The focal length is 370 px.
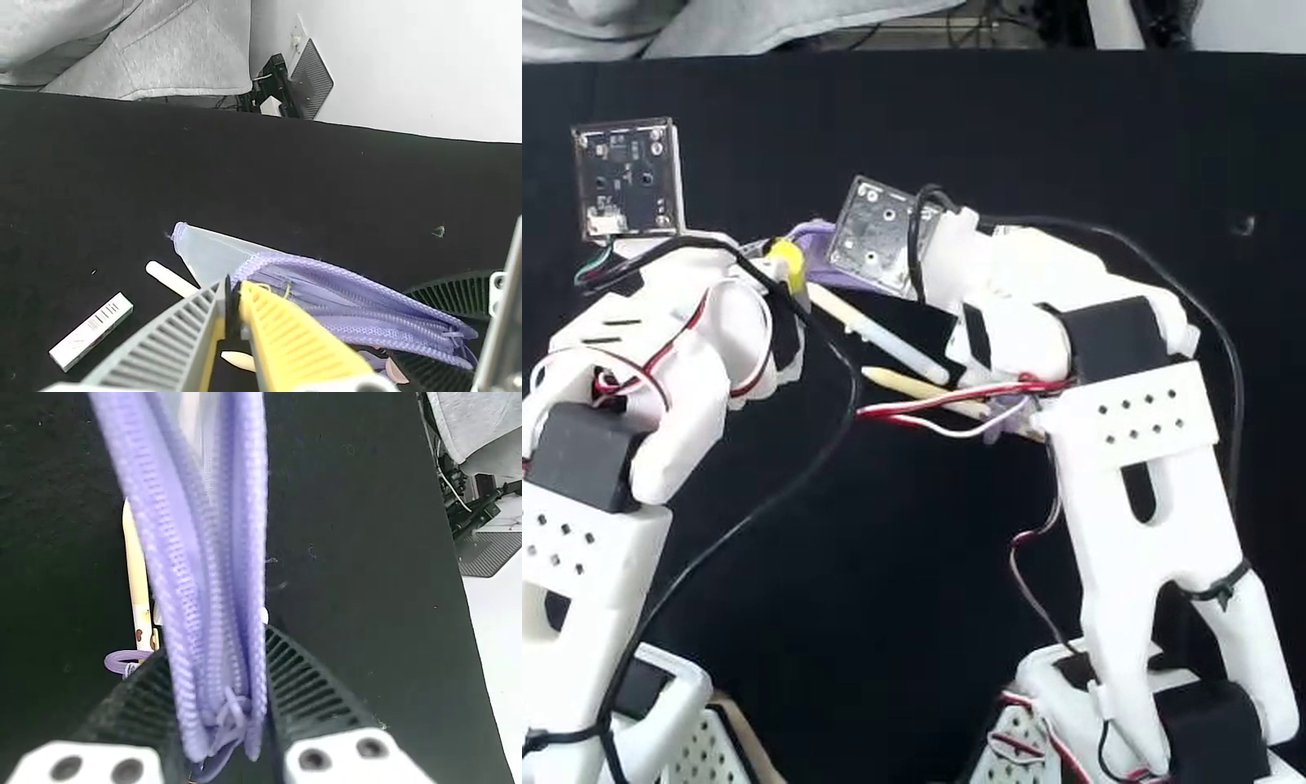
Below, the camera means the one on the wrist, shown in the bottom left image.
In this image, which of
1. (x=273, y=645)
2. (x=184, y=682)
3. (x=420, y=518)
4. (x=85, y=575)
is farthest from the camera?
(x=420, y=518)

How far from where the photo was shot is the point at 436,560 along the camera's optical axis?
0.40 m

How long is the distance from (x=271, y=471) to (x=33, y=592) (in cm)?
18.7

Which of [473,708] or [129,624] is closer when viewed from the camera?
[129,624]

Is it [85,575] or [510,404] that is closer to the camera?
[85,575]

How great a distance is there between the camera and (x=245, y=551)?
0.09 meters

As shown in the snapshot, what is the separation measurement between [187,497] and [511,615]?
949 mm

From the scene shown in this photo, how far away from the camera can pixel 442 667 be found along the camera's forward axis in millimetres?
411

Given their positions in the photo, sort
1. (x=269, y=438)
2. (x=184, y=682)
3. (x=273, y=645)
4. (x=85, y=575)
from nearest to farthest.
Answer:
1. (x=184, y=682)
2. (x=273, y=645)
3. (x=85, y=575)
4. (x=269, y=438)

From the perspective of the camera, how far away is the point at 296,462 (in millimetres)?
304

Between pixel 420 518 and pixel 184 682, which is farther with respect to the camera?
pixel 420 518

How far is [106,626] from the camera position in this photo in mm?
240

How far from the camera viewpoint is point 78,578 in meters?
0.23

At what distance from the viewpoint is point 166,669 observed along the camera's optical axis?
0.10 metres

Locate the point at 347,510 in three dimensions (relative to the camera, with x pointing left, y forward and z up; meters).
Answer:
(-0.082, 0.333, 0.066)

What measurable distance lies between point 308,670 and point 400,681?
1.037 feet

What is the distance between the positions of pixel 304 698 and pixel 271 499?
0.728ft

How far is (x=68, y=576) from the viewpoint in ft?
0.75

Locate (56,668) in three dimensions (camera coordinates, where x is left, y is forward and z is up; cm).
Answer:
(12.2, 22.7, -5.2)

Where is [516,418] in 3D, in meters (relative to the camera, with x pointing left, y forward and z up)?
(-0.297, 0.419, 0.188)

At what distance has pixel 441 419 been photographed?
44.2cm

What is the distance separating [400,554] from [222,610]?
0.32 m

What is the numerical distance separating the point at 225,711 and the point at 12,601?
0.583 feet
